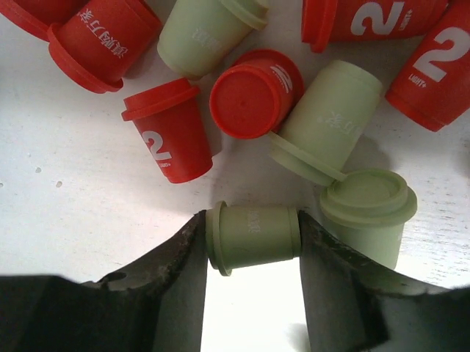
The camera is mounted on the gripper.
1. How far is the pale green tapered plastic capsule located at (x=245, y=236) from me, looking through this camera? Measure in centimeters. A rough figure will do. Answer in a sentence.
The pale green tapered plastic capsule located at (x=245, y=236) sits 12 cm from the camera.
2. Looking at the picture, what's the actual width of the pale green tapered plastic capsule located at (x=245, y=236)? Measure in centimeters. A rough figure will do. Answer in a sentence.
The pale green tapered plastic capsule located at (x=245, y=236) is roughly 3 cm across.
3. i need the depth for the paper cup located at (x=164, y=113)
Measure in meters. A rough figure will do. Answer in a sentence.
In this image, the depth of the paper cup located at (x=164, y=113) is roughly 0.12 m.
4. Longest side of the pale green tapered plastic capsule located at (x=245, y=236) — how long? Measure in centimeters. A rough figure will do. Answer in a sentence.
The estimate for the length of the pale green tapered plastic capsule located at (x=245, y=236) is 4 cm.
